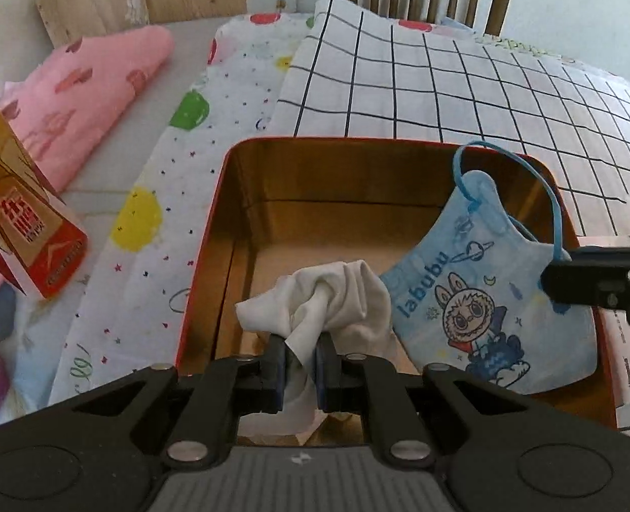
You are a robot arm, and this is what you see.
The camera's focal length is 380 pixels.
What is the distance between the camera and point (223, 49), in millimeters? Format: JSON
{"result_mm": 351}

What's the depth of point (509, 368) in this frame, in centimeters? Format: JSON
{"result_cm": 15.4}

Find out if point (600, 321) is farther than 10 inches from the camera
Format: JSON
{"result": false}

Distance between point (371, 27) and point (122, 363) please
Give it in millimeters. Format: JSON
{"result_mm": 401}

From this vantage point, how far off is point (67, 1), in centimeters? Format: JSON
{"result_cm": 37.7}

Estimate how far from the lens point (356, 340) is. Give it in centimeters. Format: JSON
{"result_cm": 15.0}

